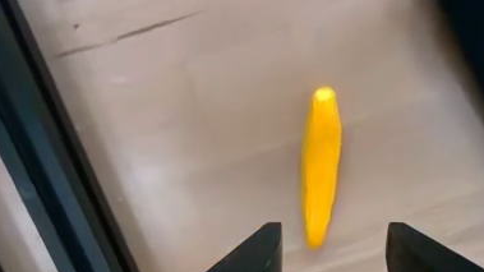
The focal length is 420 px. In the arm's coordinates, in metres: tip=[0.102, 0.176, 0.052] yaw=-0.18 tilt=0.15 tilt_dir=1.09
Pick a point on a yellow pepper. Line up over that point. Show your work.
Yellow pepper: at (322, 137)
Going straight down, the gripper lands at: (322, 188)
Error right in the image ≈ 0.000 m
Error up in the image ≈ 0.021 m
Image right, in the arm's axes = (cos(yaw), sin(yaw)) = (cos(-0.18), sin(-0.18)) = (0.984, -0.179)
Image up, in the arm's axes = (-sin(yaw), cos(yaw)) = (0.179, 0.984)
Move = error right × image right + error up × image up = 0.000 × (0.984, -0.179) + 0.021 × (0.179, 0.984) = (0.004, 0.021) m
Goal = tip + move = (0.102, 0.176) + (0.004, 0.021) = (0.106, 0.197) m
Length of the move = √(0.004² + 0.021²) = 0.021 m
Already lined up (within 0.02 m)? 0.021 ≥ 0.02, so no
